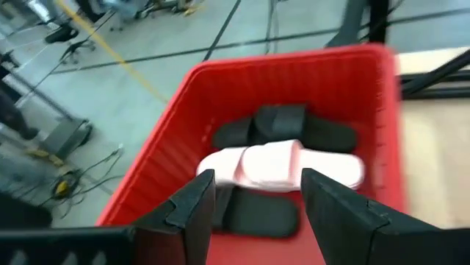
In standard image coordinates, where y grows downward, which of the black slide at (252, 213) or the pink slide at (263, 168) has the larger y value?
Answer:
the black slide
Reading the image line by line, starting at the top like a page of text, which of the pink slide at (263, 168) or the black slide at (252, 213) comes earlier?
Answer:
the pink slide
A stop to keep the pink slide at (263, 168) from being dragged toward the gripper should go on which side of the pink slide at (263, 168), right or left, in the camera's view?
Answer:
left
